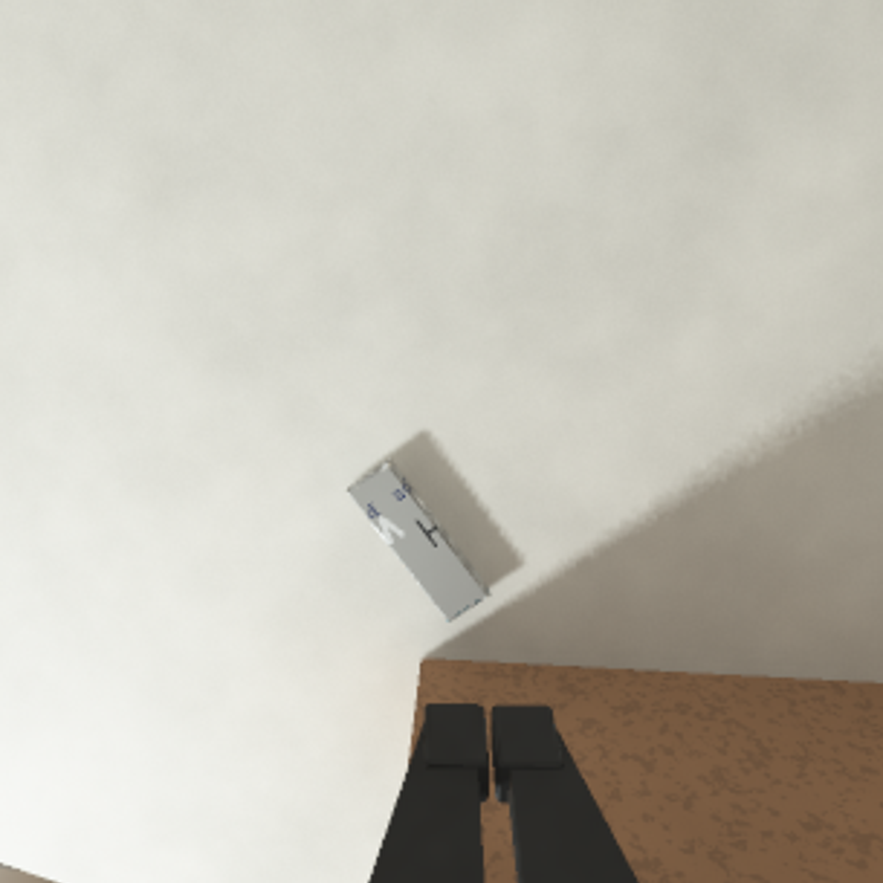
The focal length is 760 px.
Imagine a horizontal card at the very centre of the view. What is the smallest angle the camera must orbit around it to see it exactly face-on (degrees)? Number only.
15
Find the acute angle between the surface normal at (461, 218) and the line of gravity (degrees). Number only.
0
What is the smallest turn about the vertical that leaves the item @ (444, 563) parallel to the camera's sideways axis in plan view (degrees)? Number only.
54
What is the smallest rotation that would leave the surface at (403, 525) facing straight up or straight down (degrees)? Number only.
0
